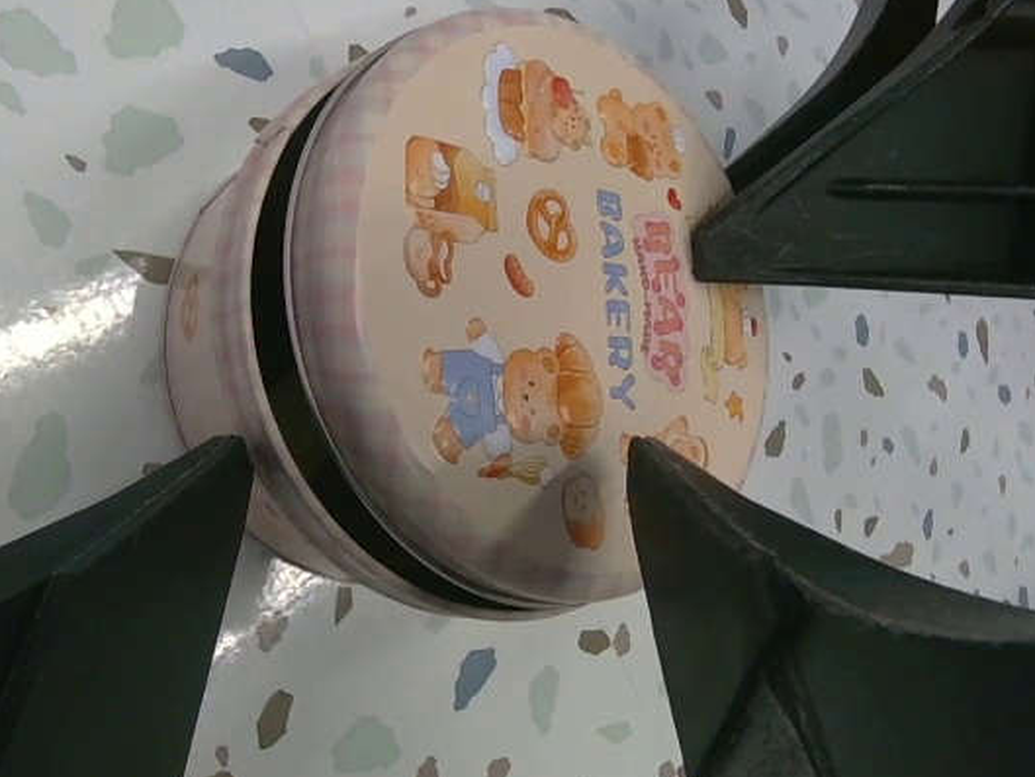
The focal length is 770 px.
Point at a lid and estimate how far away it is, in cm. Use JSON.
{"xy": [501, 319], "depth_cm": 14.9}
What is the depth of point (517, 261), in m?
0.154
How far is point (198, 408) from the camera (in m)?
0.169
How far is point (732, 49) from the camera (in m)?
0.341
